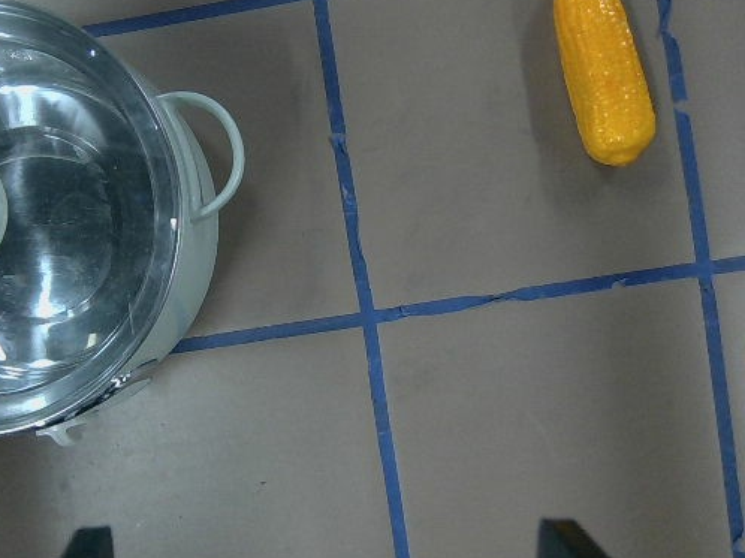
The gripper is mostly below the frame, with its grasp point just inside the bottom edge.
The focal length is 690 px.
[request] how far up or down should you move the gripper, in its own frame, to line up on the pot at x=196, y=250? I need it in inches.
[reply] up 2.2 in
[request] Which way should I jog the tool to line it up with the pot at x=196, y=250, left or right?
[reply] left
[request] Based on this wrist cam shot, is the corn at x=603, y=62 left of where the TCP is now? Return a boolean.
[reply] false
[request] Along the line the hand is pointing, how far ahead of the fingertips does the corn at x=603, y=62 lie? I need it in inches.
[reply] 11.9 in
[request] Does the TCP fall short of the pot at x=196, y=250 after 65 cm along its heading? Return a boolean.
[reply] false
